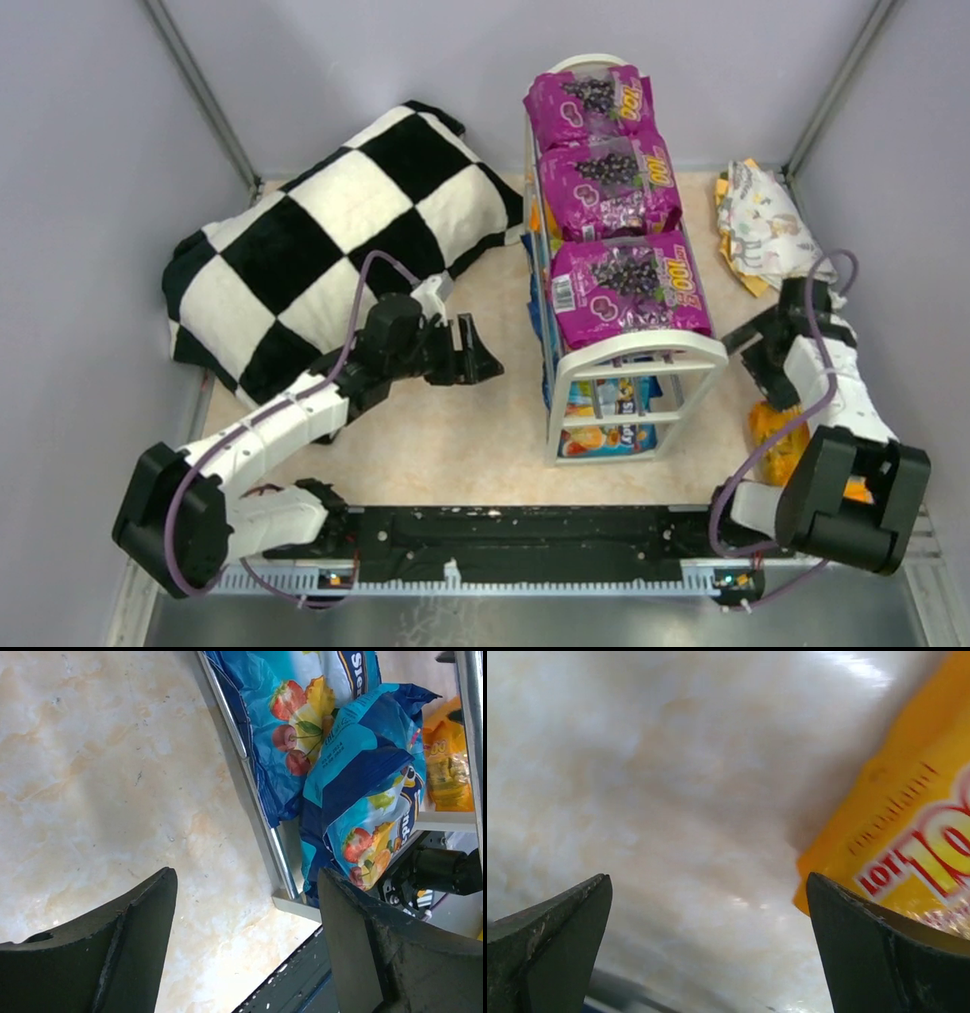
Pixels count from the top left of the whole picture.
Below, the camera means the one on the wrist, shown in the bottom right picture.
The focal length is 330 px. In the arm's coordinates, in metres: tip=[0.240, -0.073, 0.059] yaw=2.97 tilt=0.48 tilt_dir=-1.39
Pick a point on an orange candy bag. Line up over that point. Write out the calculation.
Orange candy bag: at (955, 832)
Spot straight below the gripper: (723, 838)
Error right in the image ≈ 0.094 m
Error up in the image ≈ 0.032 m
Image right, in the arm's axes = (cos(yaw), sin(yaw)) = (cos(2.97), sin(2.97)) = (-0.985, 0.171)
Image up, in the arm's axes = (-sin(yaw), cos(yaw)) = (-0.171, -0.985)
Move = error right · image right + error up · image up = 0.094 · (-0.985, 0.171) + 0.032 · (-0.171, -0.985) = (-0.098, -0.015) m
New position = tip + move = (0.240, -0.073) + (-0.098, -0.015) = (0.142, -0.088) m
Length of the move = √((-0.098)² + (-0.015)²) = 0.099 m
Lined up to begin with (within 0.02 m)? 0.099 ≥ 0.02, so no
